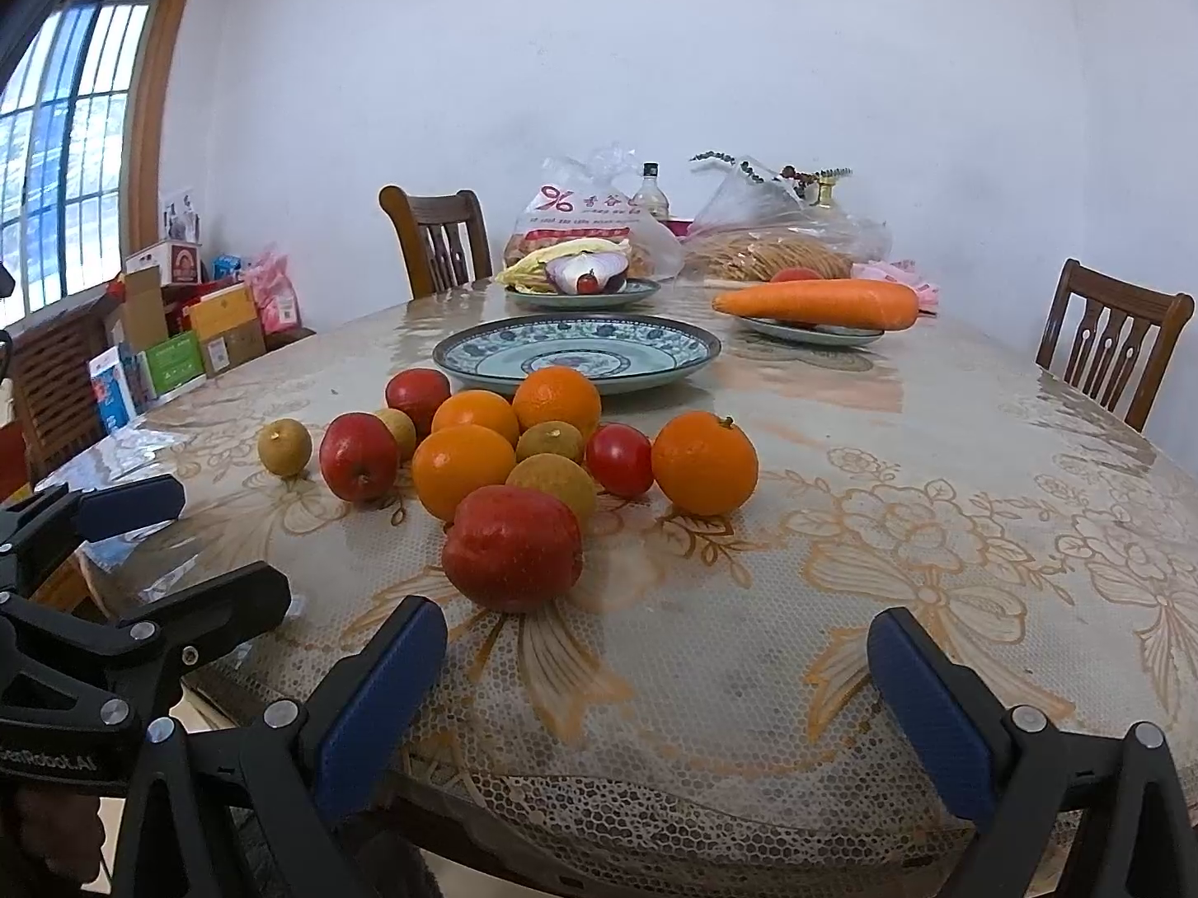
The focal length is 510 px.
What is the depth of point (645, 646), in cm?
11.6
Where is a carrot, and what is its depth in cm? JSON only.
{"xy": [840, 303], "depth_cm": 39.5}
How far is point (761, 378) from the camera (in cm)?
31.3
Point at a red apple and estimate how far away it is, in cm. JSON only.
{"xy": [359, 451], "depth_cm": 15.0}
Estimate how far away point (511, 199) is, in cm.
125.1
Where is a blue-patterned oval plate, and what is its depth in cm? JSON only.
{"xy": [547, 299], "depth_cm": 47.8}
